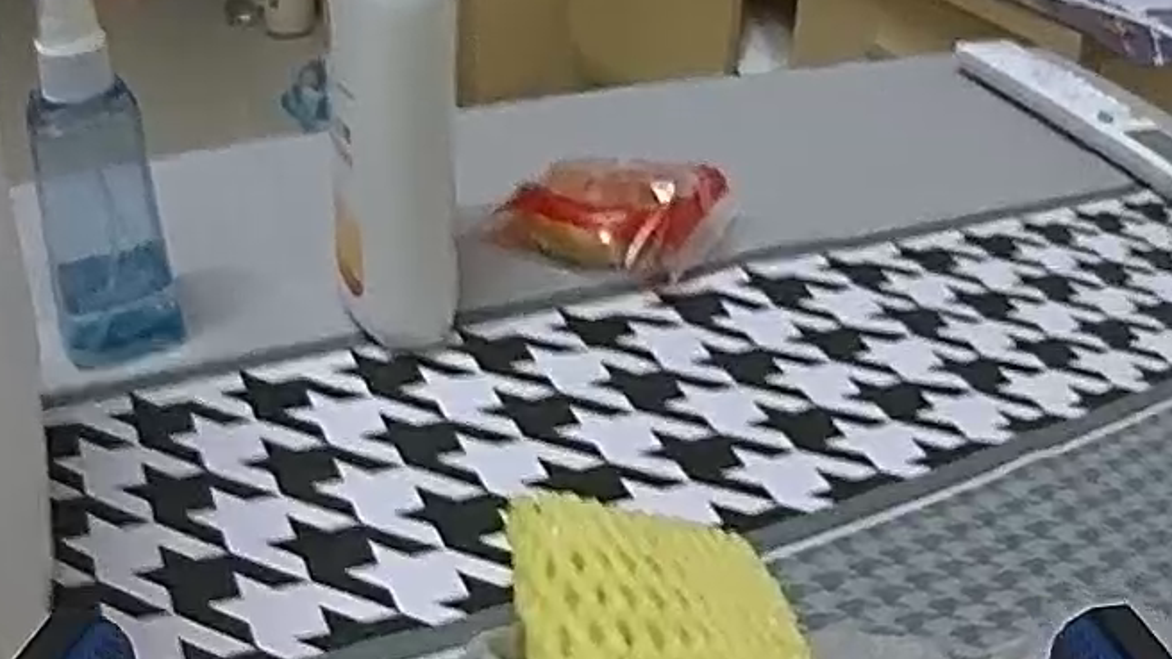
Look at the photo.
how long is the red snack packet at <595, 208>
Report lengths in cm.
approximately 7.9 centimeters
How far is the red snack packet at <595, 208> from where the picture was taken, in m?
approximately 0.393 meters
